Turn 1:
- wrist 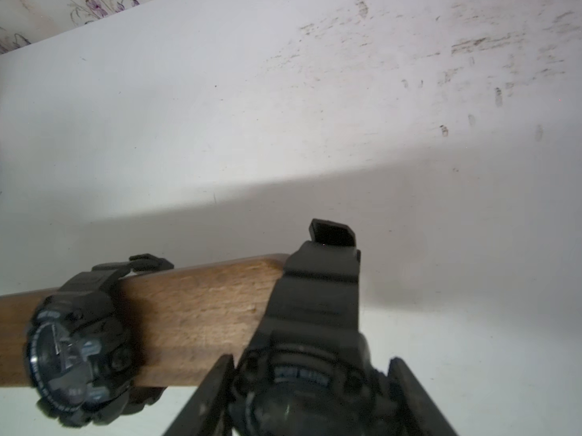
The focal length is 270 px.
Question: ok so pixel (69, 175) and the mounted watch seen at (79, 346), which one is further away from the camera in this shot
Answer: Pixel (69, 175)

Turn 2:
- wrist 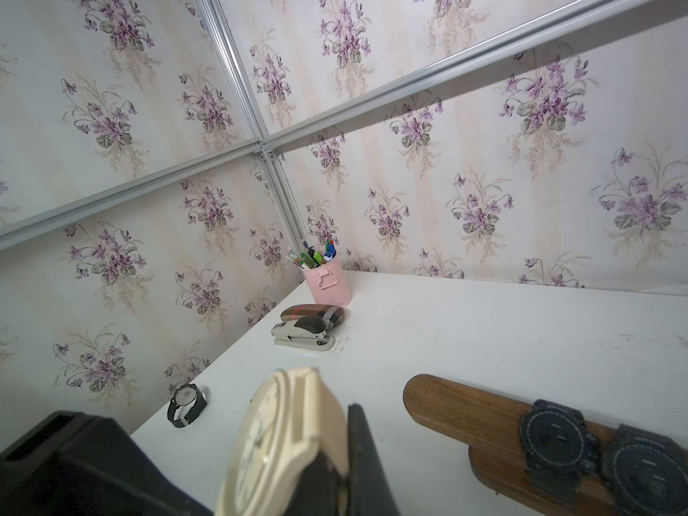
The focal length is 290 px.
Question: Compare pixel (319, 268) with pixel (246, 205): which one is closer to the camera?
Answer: Pixel (319, 268)

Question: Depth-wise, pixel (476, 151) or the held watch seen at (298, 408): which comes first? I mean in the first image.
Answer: The held watch seen at (298, 408)

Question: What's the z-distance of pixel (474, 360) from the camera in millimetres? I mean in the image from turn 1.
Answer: Roughly 143 mm

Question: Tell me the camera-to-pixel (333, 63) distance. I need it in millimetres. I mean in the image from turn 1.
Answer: Roughly 226 mm

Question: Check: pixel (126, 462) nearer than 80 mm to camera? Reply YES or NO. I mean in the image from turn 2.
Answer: NO

